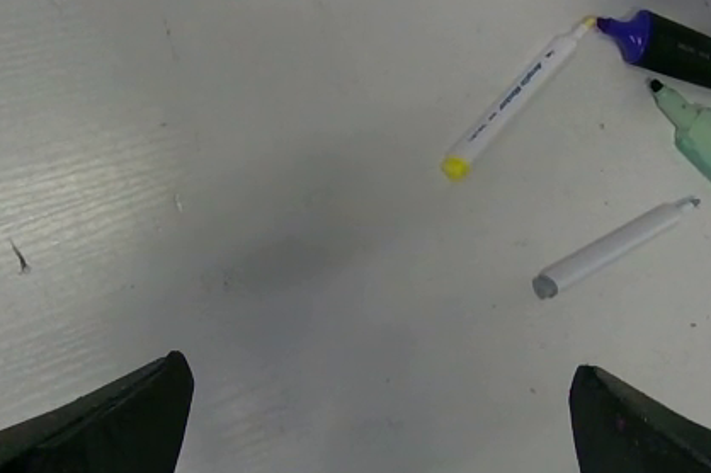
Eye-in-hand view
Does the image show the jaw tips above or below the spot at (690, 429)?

Above.

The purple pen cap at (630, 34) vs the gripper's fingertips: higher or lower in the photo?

Higher.

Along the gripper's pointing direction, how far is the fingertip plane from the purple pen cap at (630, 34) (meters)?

0.236 meters.

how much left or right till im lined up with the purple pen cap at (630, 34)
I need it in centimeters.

Right 11.6 centimeters.

